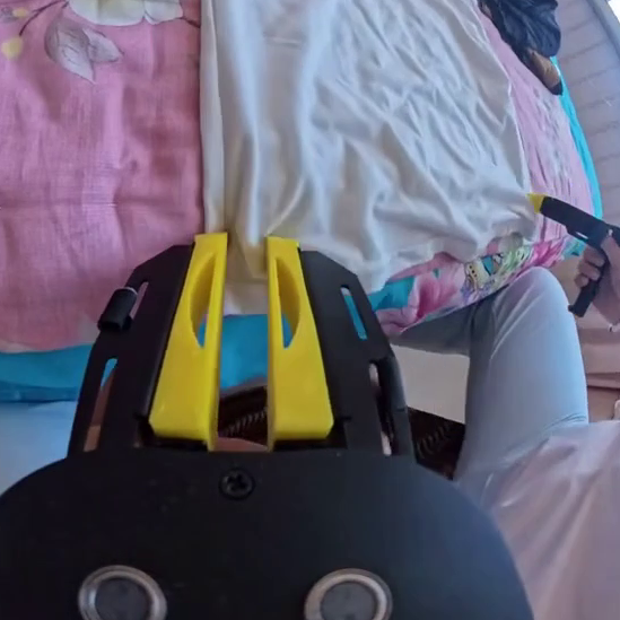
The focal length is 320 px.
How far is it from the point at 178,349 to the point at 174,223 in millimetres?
111

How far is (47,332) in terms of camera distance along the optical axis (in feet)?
0.444

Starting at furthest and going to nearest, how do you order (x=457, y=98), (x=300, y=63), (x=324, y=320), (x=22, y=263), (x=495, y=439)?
(x=495, y=439) > (x=457, y=98) > (x=300, y=63) > (x=22, y=263) > (x=324, y=320)

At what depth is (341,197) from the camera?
22.1cm

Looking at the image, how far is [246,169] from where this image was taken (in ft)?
0.557

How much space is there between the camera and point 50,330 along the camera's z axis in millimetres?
136

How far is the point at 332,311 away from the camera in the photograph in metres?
0.094

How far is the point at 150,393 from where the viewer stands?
0.218ft

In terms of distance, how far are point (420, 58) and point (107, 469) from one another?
0.417 metres

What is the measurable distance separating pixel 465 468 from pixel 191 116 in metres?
0.527

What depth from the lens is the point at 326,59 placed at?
210 millimetres

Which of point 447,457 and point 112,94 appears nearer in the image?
point 112,94

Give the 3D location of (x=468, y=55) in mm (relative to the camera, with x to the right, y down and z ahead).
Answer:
(254, -343, 338)

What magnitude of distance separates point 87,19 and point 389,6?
33.3cm

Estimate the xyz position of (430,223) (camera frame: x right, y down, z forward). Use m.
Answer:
(0.112, -0.074, 0.274)

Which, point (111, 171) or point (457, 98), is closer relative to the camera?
point (111, 171)

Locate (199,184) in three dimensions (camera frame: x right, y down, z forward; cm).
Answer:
(-6.3, -7.1, 16.4)

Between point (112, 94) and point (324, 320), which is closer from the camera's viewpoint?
point (324, 320)

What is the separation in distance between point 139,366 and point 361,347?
0.057 m

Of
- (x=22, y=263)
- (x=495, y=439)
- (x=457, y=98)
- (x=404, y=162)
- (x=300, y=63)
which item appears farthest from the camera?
(x=495, y=439)

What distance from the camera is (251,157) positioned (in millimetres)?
169

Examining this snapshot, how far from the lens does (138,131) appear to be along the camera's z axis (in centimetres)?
13.9

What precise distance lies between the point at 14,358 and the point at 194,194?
0.484ft
